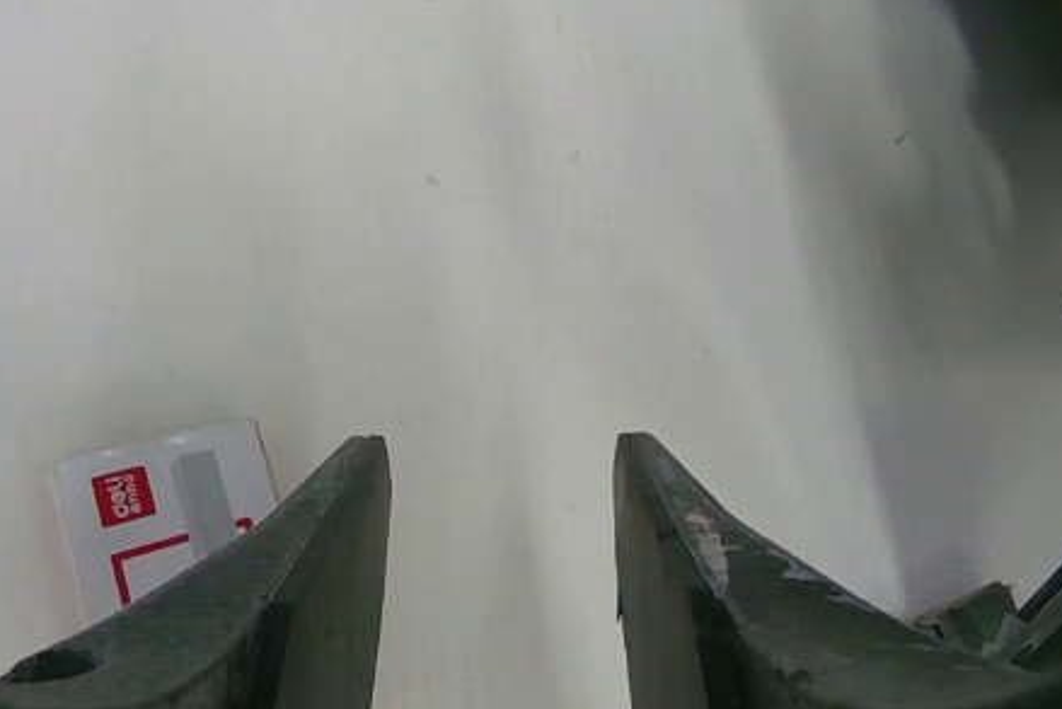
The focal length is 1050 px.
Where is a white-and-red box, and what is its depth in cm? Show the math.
Location: (160, 499)
Edges: (70, 544), (271, 489)
Span in pixels = sqrt((271 - 70)^2 + (544 - 489)^2) = 208 px
Real span ≈ 3.8 cm
Distance from the camera = focal length * real span / span in pixels = 1050 * 3.8 / 208 = 19.2 cm
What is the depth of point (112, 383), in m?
0.21
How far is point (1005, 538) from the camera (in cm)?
29.0
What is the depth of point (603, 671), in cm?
23.1
